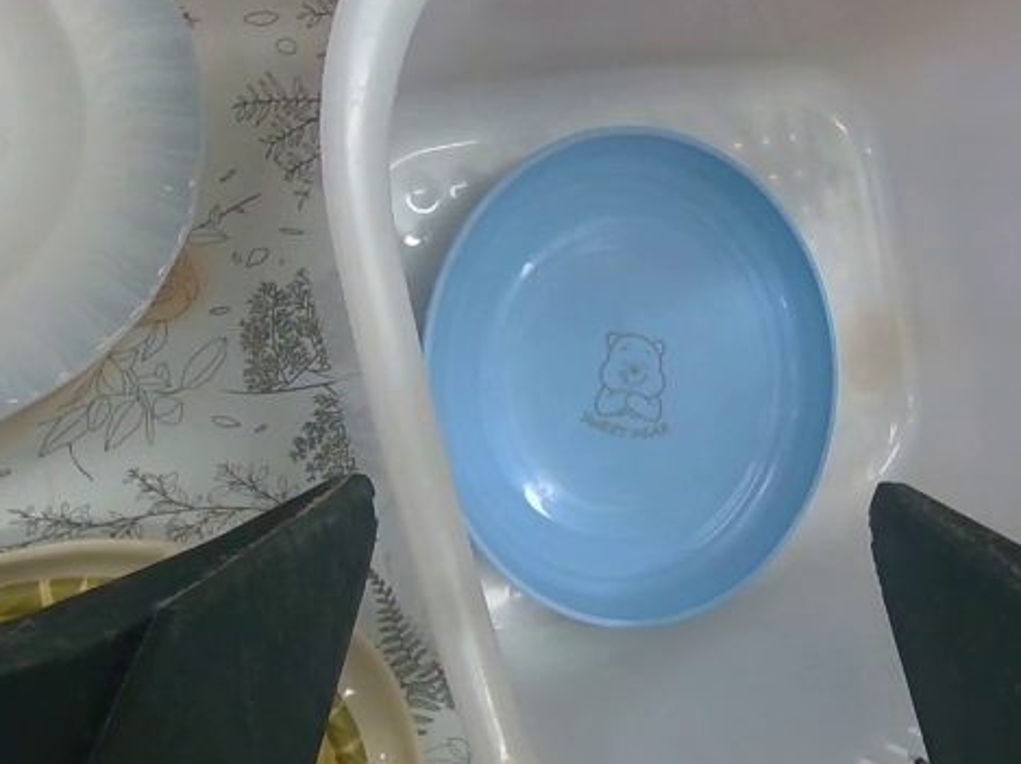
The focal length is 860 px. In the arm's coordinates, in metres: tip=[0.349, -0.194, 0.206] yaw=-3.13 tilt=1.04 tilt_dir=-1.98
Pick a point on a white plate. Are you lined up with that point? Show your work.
White plate: at (70, 55)
Where the gripper would land if it went straight down: (327, 458)
Offset right in the picture: about -0.081 m
Offset up in the picture: about 0.117 m
Picture right, in the arm's axes = (cos(yaw), sin(yaw)) = (cos(-3.13), sin(-3.13)) = (-1.000, -0.012)
Picture up, in the arm's axes = (-sin(yaw), cos(yaw)) = (0.012, -1.000)
Move = offset right * picture right + offset up * picture up = -0.081 * (-1.000, -0.012) + 0.117 * (0.012, -1.000) = (0.082, -0.116) m
Target = tip + move = (0.349, -0.194) + (0.082, -0.116) = (0.431, -0.310) m
Distance to move = sqrt(0.082^2 + (-0.116)^2) = 0.142 m
Lined up (within 0.02 m)? 0.142 >= 0.02, so no
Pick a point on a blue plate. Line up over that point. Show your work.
Blue plate: at (632, 327)
Where the gripper would land if it went straight down: (327, 458)
Offset right in the picture: about 0.122 m
Offset up in the picture: about 0.054 m
Picture right, in the arm's axes = (cos(yaw), sin(yaw)) = (cos(-3.13), sin(-3.13)) = (-1.000, -0.012)
Picture up, in the arm's axes = (-sin(yaw), cos(yaw)) = (0.012, -1.000)
Move = offset right * picture right + offset up * picture up = 0.122 * (-1.000, -0.012) + 0.054 * (0.012, -1.000) = (-0.121, -0.055) m
Target = tip + move = (0.349, -0.194) + (-0.121, -0.055) = (0.228, -0.249) m
Distance to move = sqrt((-0.121)^2 + (-0.055)^2) = 0.133 m
Already lined up (within 0.02 m)? 0.133 >= 0.02, so no
